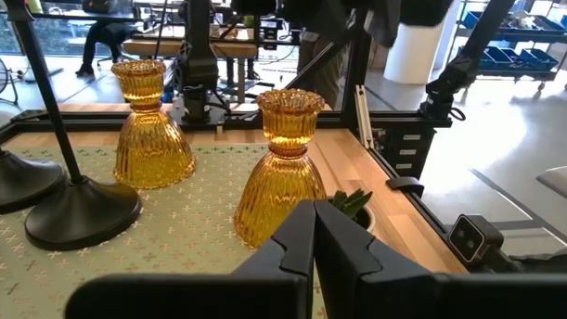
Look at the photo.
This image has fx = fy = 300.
In the comparison between point <453, 152> and point <481, 207>, the closer to the camera is point <481, 207>.
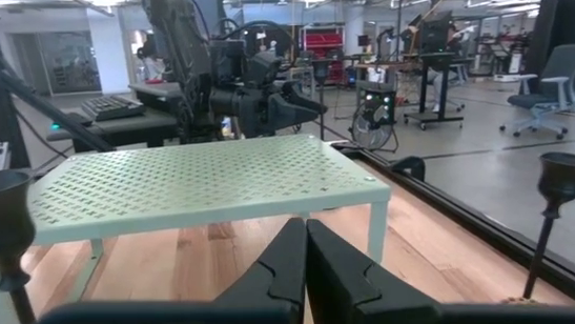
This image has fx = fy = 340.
In the comparison between point <89, 165> and point <24, 58>, the closer to the camera is point <89, 165>.
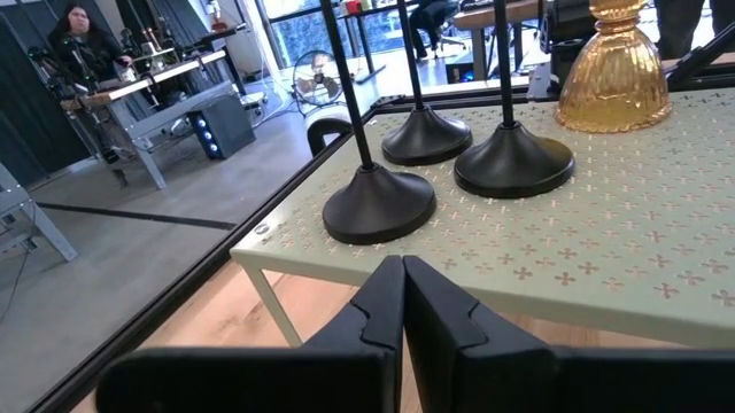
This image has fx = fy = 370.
In the comparison between point <296, 127> and point <346, 259>, the closer to the camera is point <346, 259>.
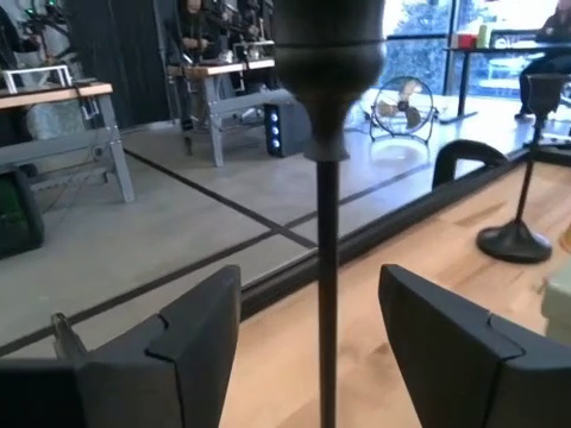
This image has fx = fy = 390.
In the comparison between point <238, 239> and point <99, 111>, the closer to the camera is point <238, 239>.
